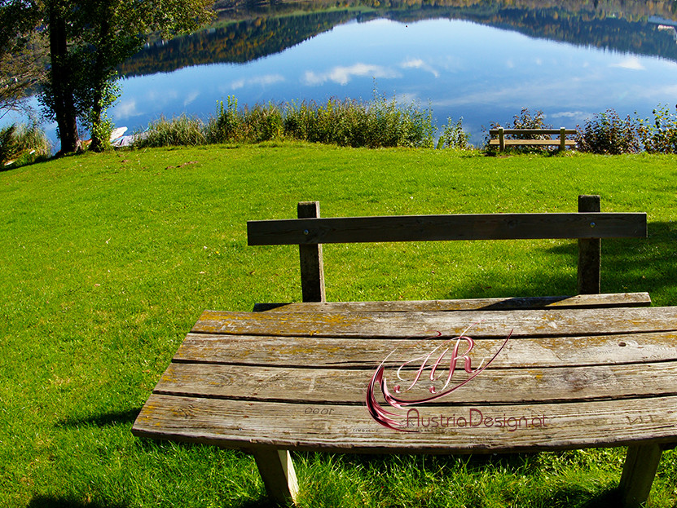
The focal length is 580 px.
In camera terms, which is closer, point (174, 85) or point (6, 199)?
point (6, 199)

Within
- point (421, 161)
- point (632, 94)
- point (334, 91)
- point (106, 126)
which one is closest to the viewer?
point (421, 161)

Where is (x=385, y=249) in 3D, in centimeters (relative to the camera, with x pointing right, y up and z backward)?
(68, 6, -780)

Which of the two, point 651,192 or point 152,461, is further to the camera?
point 651,192

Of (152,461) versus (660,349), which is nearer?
(660,349)

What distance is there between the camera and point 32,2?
2414 cm

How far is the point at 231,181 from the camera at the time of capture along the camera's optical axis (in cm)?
1389

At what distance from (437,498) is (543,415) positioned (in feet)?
4.07

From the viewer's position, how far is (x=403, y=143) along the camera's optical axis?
2168cm

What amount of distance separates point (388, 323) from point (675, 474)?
6.77 ft

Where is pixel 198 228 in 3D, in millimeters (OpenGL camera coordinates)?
(-2152, 395, -9903)

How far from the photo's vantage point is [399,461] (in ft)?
12.0

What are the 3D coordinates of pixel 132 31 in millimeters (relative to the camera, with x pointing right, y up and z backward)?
(-7550, 8440, -24055)

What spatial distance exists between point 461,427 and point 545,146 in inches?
674

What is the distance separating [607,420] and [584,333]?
736mm

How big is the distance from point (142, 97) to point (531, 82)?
37.5m

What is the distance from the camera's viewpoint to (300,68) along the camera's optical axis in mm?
70750

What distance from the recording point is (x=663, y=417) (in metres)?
2.28

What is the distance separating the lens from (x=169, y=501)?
375 cm

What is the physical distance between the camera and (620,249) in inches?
272

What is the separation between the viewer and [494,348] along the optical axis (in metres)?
2.93

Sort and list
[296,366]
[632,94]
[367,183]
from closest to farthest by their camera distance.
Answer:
[296,366]
[367,183]
[632,94]

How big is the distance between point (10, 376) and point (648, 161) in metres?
14.1
